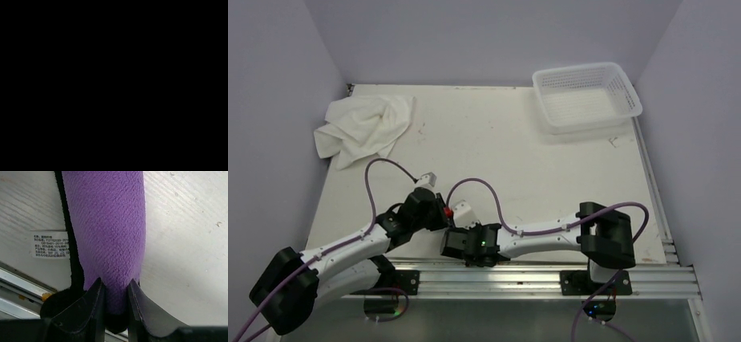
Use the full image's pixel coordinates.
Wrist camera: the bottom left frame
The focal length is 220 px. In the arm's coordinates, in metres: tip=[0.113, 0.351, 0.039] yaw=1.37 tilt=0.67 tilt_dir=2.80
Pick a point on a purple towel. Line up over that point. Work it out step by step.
Purple towel: pixel (103, 203)
Going straight down, the gripper lands at: (116, 283)
Gap right in the picture ~ -0.009 m
Gap up in the picture ~ 0.052 m
Picture right, in the arm's axes = (cos(yaw), sin(yaw)) = (cos(1.37), sin(1.37)) = (0.199, 0.980)
Picture up, in the arm's axes = (-sin(yaw), cos(yaw)) = (-0.980, 0.199)
Move = gap right * picture right + gap up * picture up = -0.009 * (0.199, 0.980) + 0.052 * (-0.980, 0.199) = (-0.053, 0.002) m
Target = tip + move = (0.113, 0.351) + (-0.053, 0.002) = (0.060, 0.353) m
Distance to move = sqrt((-0.053)**2 + 0.002**2) = 0.053 m
Already lined up (within 0.02 m)? 0.053 >= 0.02, so no
